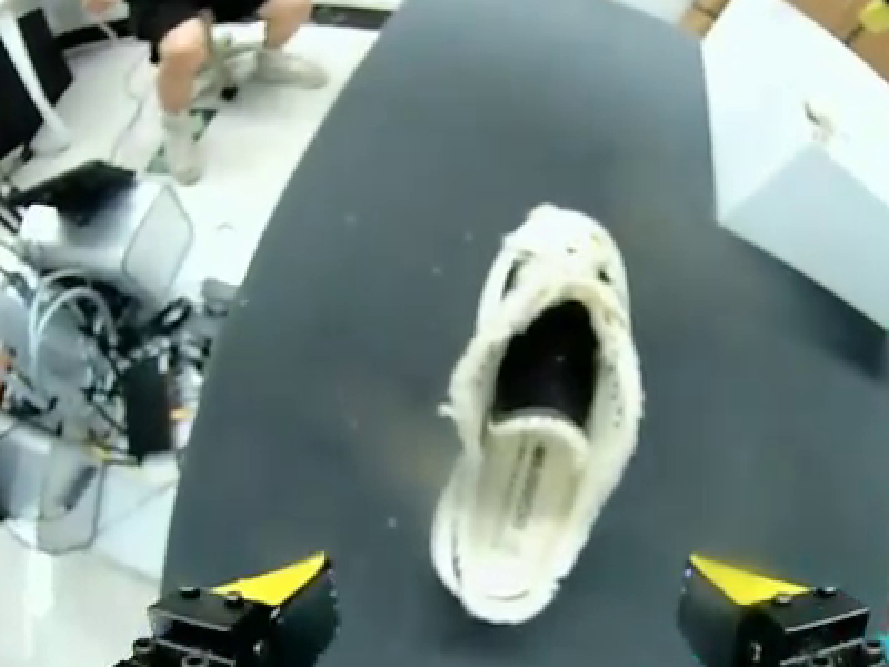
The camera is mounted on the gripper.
Operator: After exchanging the two side halves of this picture, would the left half contain the sneaker seen at (276, 65)?
A) no
B) yes
Robot: A) no
Operator: If objects in the photo were listed from top to bottom, which of the sneaker seen at (276, 65) or the shoe seen at (543, 407) would come later?
A) the sneaker
B) the shoe
Robot: B) the shoe
Operator: After a horizontal flip of the picture, which one should I tell a viewer is the leftmost, the shoe seen at (543, 407) or the sneaker seen at (276, 65)?
A) the sneaker
B) the shoe
Robot: B) the shoe
